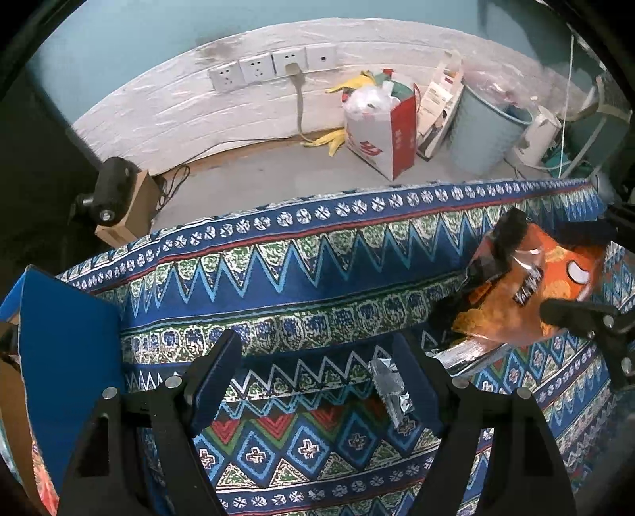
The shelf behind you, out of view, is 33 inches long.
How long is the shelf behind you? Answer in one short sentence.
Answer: The shelf is 33 inches long.
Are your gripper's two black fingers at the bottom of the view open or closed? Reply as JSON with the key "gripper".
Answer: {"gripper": "open"}
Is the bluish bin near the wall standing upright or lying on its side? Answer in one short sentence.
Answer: The bin is standing upright.
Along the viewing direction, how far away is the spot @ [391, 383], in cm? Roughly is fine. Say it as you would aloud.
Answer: Thirteen centimetres.
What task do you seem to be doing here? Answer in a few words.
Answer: Handling an orange snack packet
